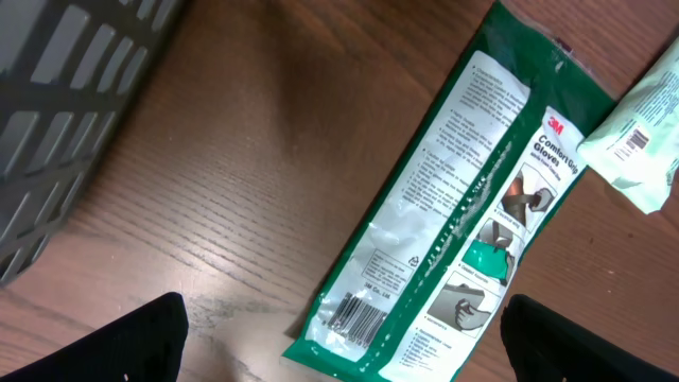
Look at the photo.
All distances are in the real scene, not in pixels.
Q1. distance between point (197,158) and point (37,318)?
A1. 15.4cm

Q2. point (445,152) further than 10cm from cam
Reply YES or NO.
A2. YES

Q3. Estimate, in the real 3D scene, the distance from point (466,334) to point (445,152).
A3. 14.3cm

Q4. Which is closer: point (197,158), point (466,334)?
A4. Point (197,158)

Q5. Compute the depth of point (629,128) in camera coordinates.
A5. 25.6cm

Q6. Does point (369,335) lie farther from the camera than point (646,239)? Reply YES or NO.
A6. NO

